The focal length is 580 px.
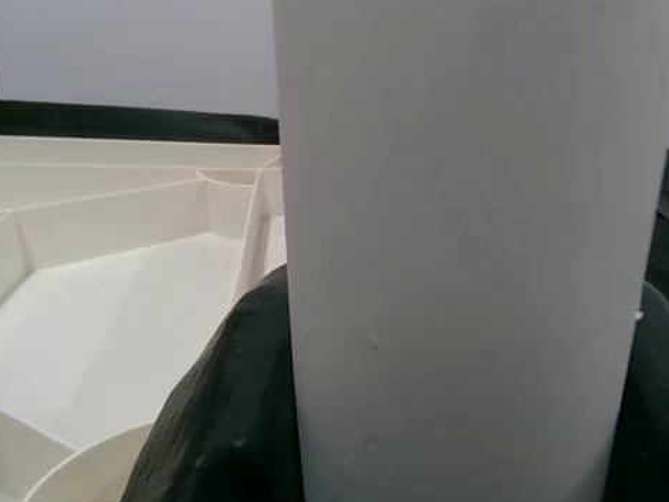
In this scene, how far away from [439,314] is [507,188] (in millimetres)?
13

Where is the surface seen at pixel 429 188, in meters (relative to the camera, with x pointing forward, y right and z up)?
(0.052, 0.009, 0.006)

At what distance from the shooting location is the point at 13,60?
0.523 m

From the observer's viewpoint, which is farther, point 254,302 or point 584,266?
point 254,302

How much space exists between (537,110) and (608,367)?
0.027m

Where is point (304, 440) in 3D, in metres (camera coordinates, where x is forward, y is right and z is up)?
(0.066, -0.003, -0.021)

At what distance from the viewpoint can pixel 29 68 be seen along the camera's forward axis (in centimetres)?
52.4

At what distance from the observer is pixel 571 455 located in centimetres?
5.7

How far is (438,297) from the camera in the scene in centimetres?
5.3

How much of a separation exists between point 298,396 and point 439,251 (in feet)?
0.078

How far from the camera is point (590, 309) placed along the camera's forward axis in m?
0.053

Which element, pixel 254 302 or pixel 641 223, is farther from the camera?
pixel 254 302

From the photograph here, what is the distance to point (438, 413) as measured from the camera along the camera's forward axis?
0.056 metres

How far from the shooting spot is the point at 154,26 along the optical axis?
1.650ft

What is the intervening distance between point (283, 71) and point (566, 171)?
2.9cm

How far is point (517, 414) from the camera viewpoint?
5.5 cm

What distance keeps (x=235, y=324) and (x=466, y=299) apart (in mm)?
30

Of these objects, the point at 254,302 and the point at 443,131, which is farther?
the point at 254,302

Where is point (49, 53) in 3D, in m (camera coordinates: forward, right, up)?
(0.518, -0.253, 0.176)

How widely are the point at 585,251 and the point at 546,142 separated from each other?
11mm

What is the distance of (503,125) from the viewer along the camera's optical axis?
5.0 centimetres
